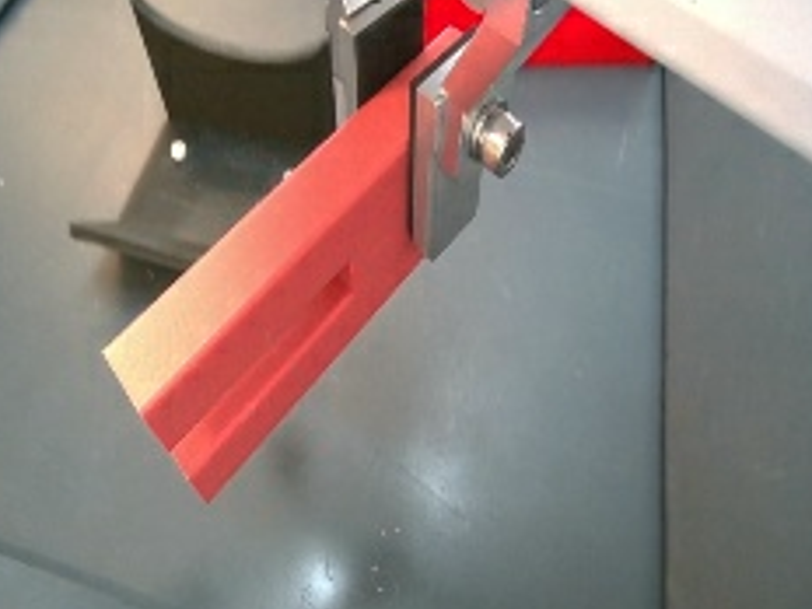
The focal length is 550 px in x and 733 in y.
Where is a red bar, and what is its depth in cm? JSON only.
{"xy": [215, 369], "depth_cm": 11.7}
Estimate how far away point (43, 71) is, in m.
0.40
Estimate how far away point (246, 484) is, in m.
0.27
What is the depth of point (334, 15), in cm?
13.2
